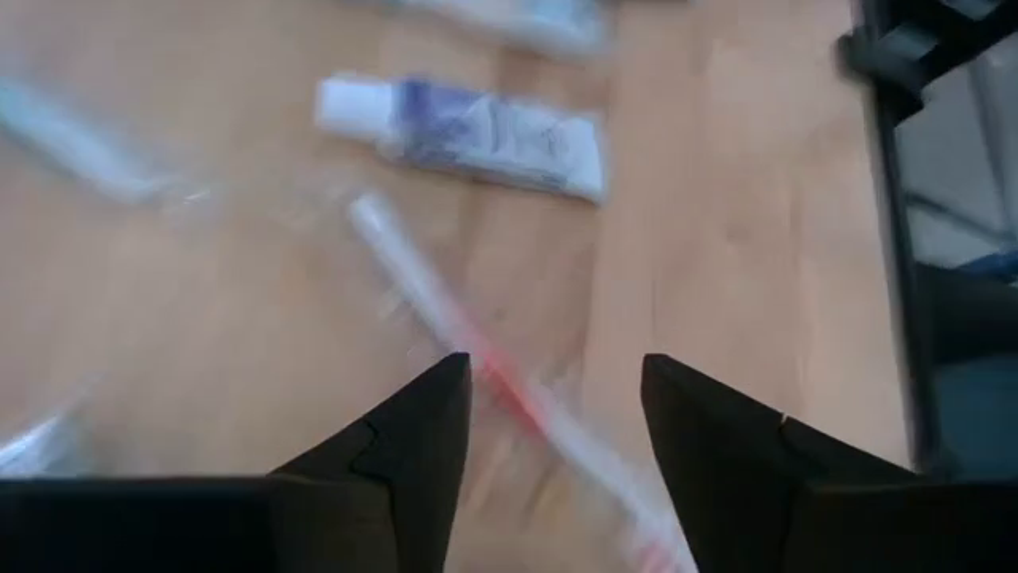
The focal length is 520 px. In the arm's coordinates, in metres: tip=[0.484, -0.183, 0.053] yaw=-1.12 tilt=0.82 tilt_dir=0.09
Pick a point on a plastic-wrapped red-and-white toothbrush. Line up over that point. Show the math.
Plastic-wrapped red-and-white toothbrush: pixel (525, 405)
Where the gripper would land: (487, 419)
Gap right in the picture ≈ 0.012 m
Gap up in the picture ≈ 0.005 m
Picture right, in the arm's axes = (cos(yaw), sin(yaw)) = (cos(-1.12), sin(-1.12)) = (0.436, -0.900)
Picture up, in the arm's axes = (-sin(yaw), cos(yaw)) = (0.900, 0.436)
Move = gap right · picture right + gap up · picture up = 0.012 · (0.436, -0.900) + 0.005 · (0.900, 0.436) = (0.010, -0.009) m
Target = tip + move = (0.484, -0.183) + (0.010, -0.009) = (0.494, -0.192) m
Length of the move = √(0.010² + (-0.009)²) = 0.013 m
Lined up before the move (within 0.02 m)? 0.013 < 0.02, so yes
